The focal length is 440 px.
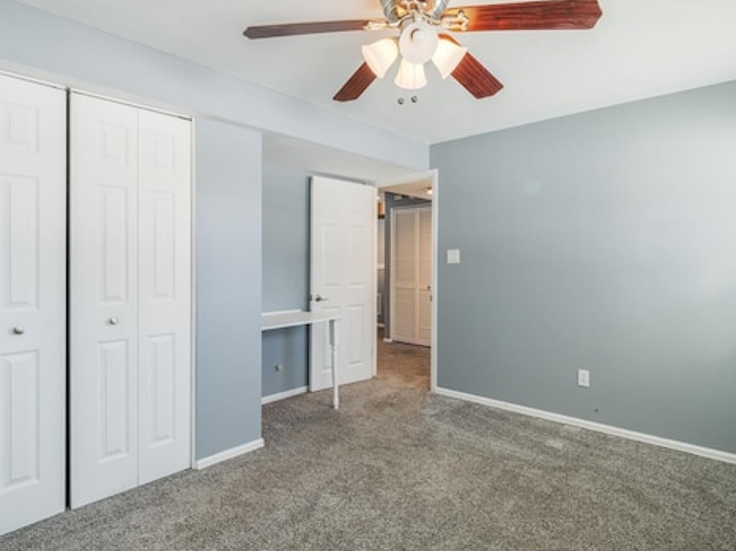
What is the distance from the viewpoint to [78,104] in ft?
7.08

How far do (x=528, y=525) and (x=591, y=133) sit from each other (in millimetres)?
2679

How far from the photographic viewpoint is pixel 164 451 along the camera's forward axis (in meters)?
2.55

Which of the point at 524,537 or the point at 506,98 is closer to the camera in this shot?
the point at 524,537

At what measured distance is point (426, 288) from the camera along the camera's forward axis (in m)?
6.48

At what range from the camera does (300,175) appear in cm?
419

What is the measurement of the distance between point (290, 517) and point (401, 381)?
2.54 metres

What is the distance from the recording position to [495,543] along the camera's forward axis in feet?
6.55

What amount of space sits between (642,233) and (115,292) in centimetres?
336

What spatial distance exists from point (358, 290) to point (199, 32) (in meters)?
2.93

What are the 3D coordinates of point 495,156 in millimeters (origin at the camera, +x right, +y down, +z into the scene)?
(1114, -1043, 3771)

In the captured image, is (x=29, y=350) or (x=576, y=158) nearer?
(x=29, y=350)

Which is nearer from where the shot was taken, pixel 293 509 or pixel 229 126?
pixel 293 509

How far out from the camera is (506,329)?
374 centimetres

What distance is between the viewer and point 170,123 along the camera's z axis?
2.49m

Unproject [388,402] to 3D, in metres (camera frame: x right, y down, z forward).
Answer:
(0.18, 1.13, 3.94)

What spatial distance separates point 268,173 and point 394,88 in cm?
158

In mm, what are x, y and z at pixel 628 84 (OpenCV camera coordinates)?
(1663, -1228, 2747)

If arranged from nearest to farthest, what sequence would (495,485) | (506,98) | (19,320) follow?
(19,320), (495,485), (506,98)

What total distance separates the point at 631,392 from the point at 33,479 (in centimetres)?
361

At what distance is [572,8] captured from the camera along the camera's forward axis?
56.4 inches

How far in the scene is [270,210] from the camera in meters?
3.99

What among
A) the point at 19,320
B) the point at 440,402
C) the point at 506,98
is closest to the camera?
the point at 19,320
